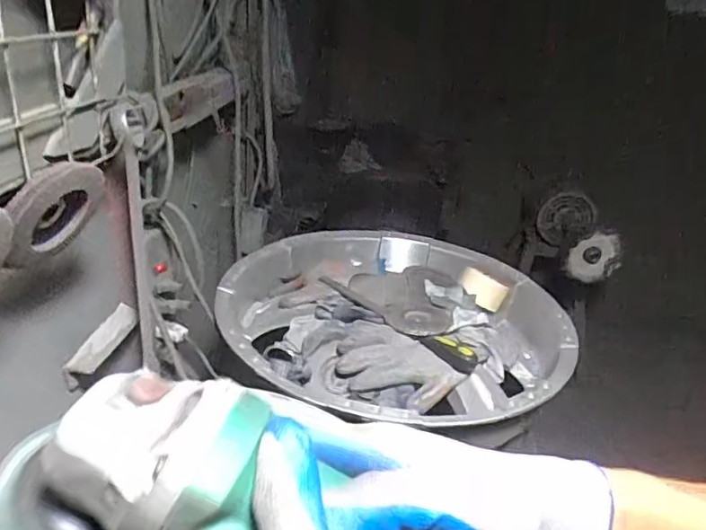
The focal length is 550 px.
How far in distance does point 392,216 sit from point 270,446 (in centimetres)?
204.2

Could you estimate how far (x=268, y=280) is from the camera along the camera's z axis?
38.77 inches

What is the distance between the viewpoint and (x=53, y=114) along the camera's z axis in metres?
0.451

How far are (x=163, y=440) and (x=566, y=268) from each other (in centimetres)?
176.4

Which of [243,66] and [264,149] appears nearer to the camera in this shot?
[243,66]

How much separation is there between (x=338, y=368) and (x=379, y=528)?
18.99 inches

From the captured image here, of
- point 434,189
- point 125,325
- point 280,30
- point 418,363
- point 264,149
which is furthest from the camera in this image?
point 434,189

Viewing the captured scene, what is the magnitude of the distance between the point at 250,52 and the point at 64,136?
78.5 cm

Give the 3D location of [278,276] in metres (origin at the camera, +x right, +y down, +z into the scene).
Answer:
(-0.133, 0.020, 0.985)

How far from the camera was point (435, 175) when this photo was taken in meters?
2.060

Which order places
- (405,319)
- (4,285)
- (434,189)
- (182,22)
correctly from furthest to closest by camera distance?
1. (434,189)
2. (182,22)
3. (405,319)
4. (4,285)

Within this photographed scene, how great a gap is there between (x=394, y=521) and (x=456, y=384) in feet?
1.679

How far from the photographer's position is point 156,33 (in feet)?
2.583

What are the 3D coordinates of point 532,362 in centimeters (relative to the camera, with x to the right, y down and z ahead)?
(28.2, 15.3, 85.9)

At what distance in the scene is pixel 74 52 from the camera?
0.469 metres

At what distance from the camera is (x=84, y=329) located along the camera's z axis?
2.051 feet

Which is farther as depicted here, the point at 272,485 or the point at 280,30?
the point at 280,30

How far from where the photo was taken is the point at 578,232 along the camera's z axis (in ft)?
6.448

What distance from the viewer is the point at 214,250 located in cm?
125.8

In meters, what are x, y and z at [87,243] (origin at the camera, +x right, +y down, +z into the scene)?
(-0.286, -0.023, 0.590)

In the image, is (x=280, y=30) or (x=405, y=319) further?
(x=280, y=30)

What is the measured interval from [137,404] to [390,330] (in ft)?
1.719

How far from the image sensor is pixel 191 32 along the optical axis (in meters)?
0.961
